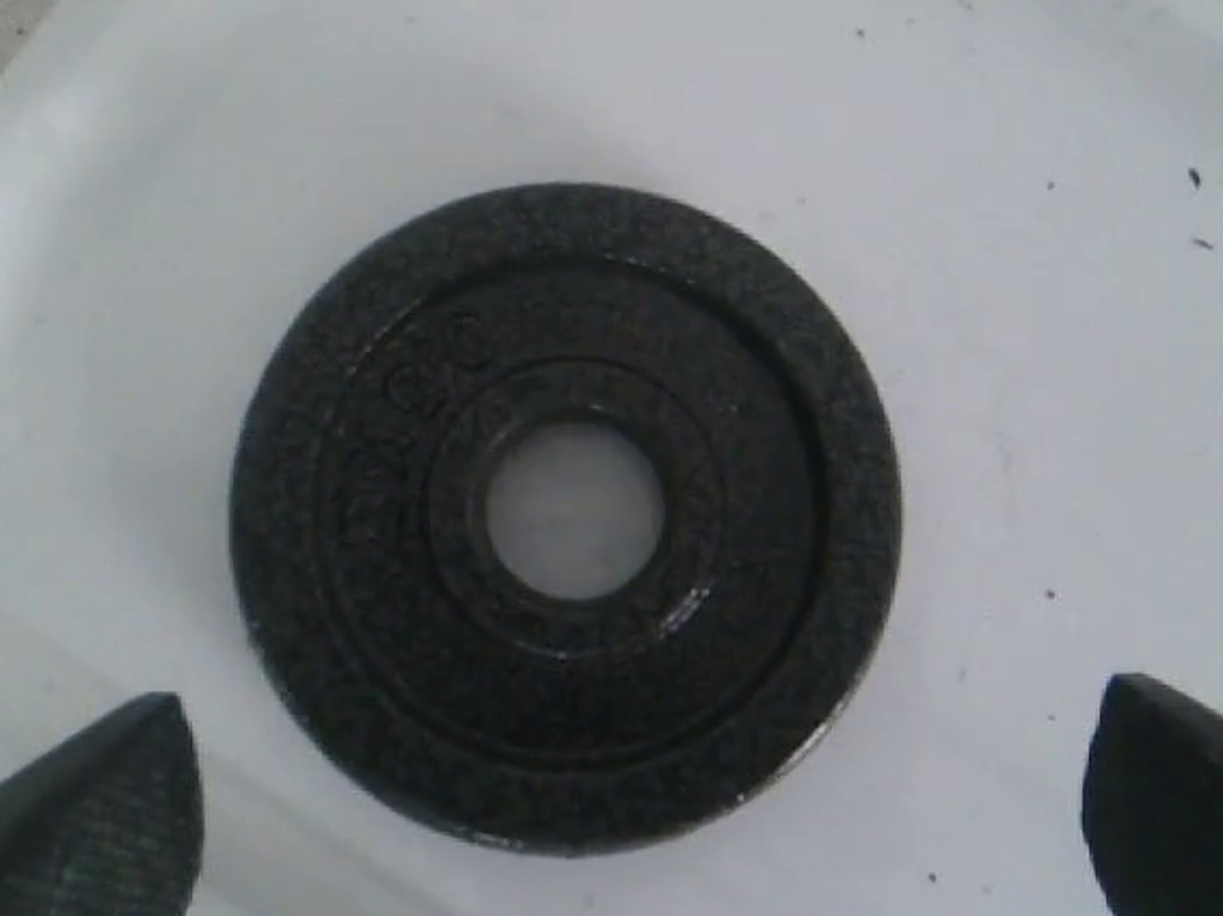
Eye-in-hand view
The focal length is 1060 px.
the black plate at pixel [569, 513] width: 0.090 m
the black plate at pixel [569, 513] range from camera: 0.153 m
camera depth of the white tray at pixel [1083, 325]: 0.168 m
